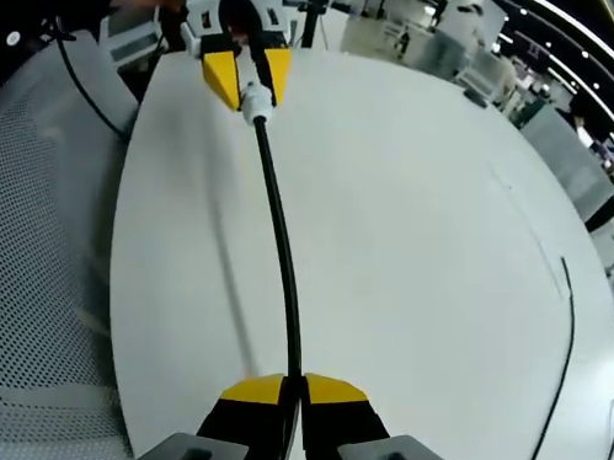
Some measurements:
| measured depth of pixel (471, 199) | 0.32 m |
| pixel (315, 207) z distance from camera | 0.24 m |
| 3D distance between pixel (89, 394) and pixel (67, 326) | 0.05 m |
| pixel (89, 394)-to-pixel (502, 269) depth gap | 0.15 m |
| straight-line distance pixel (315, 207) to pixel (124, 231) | 0.17 m |
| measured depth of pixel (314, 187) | 0.25 m |
